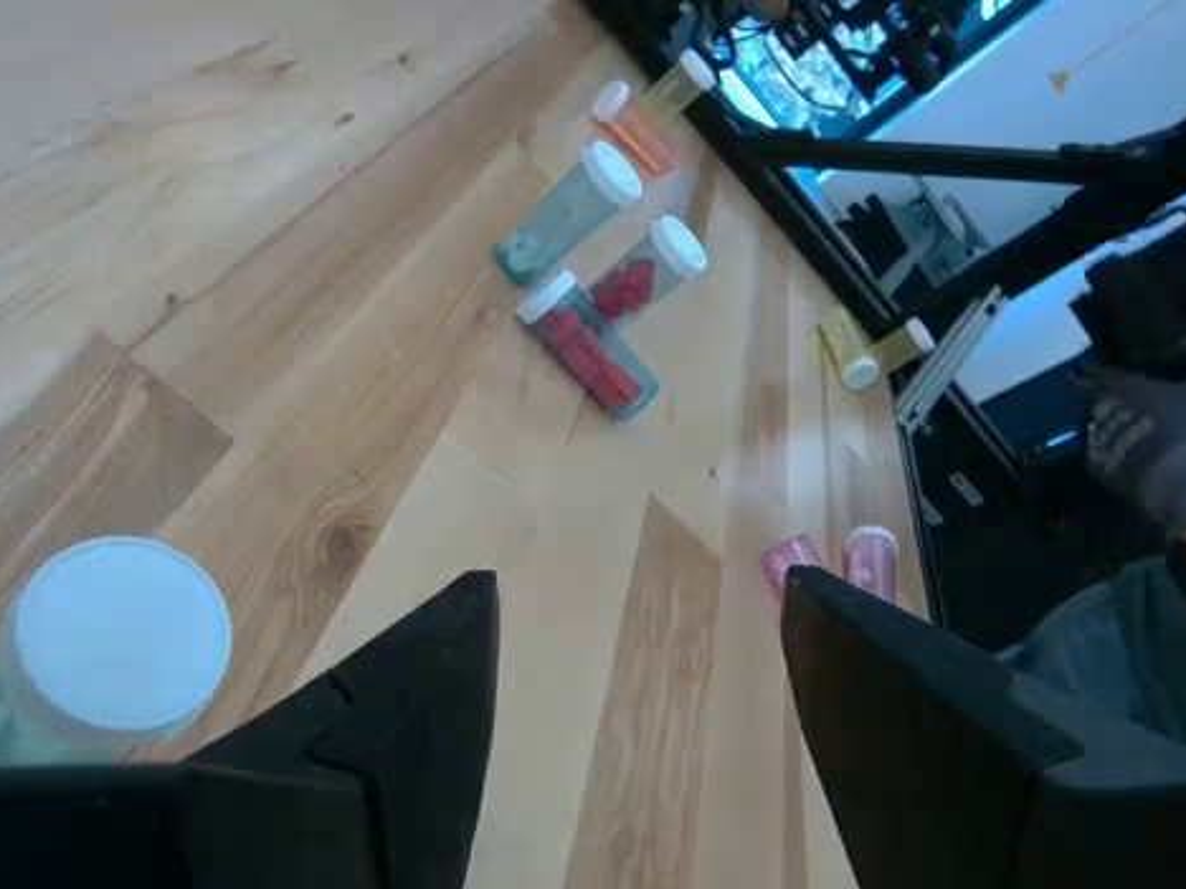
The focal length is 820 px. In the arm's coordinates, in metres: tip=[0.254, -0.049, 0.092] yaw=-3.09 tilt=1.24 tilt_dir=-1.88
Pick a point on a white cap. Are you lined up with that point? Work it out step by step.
White cap: at (612, 173)
Going straight down, the gripper lands at: (249, 807)
Error right in the picture ≈ 0.047 m
Error up in the picture ≈ 0.226 m
Picture right, in the arm's axes = (cos(yaw), sin(yaw)) = (cos(-3.09), sin(-3.09)) = (-0.999, -0.052)
Picture up, in the arm's axes = (-sin(yaw), cos(yaw)) = (0.052, -0.999)
Move = error right * picture right + error up * picture up = 0.047 * (-0.999, -0.052) + 0.226 * (0.052, -0.999) = (-0.035, -0.228) m
Goal = tip + move = (0.254, -0.049) + (-0.035, -0.228) = (0.219, -0.277) m
Length of the move = sqrt((-0.035)^2 + (-0.228)^2) = 0.231 m
Lined up (within 0.02 m)? 0.231 >= 0.02, so no
